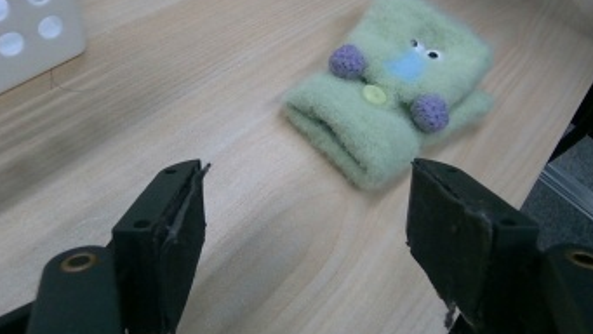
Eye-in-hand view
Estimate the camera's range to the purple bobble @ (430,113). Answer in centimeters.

Roughly 16.0 centimeters.

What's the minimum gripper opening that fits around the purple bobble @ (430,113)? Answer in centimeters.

It measures about 1.5 centimeters.

